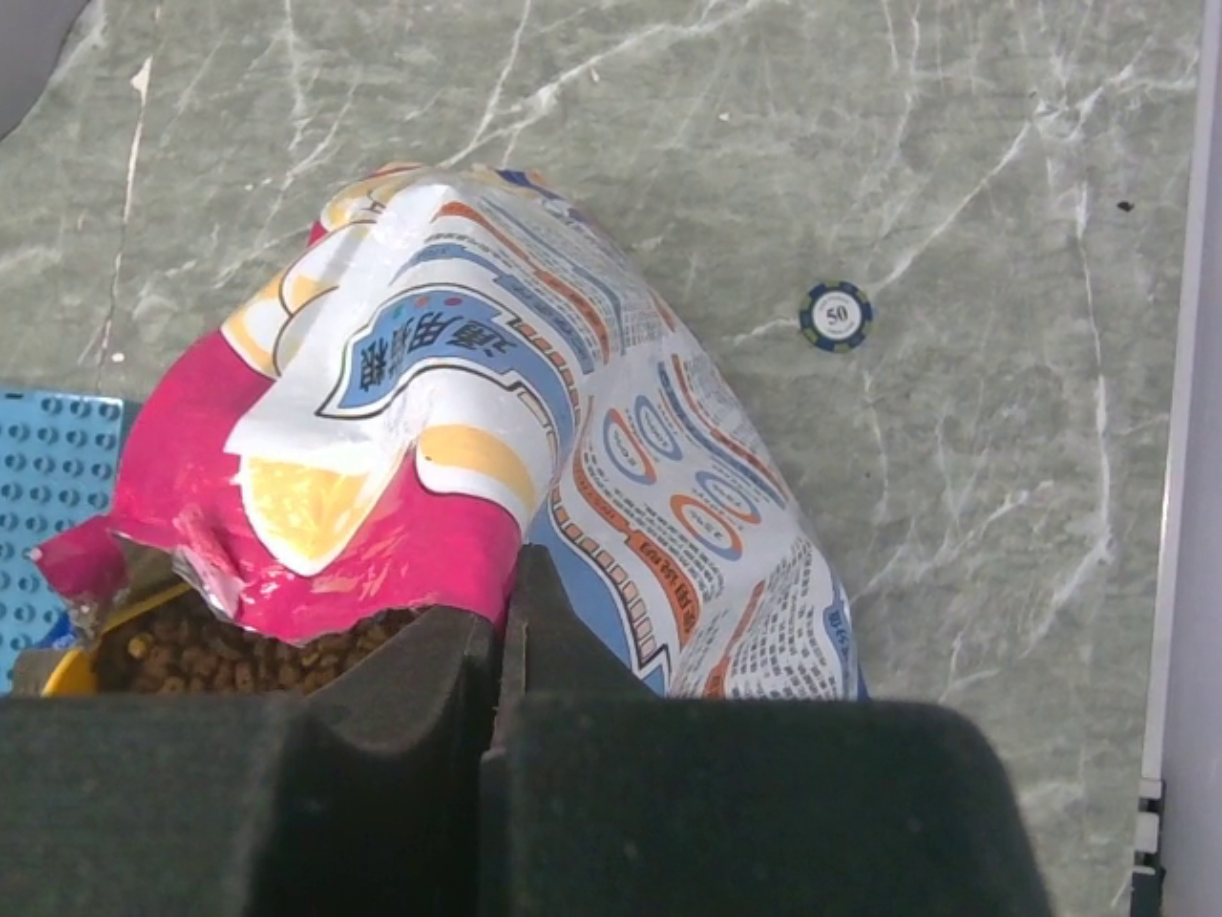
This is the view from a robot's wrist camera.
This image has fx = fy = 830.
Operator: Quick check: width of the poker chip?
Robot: Around 4.0 cm across.
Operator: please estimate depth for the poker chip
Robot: 46.1 cm from the camera.
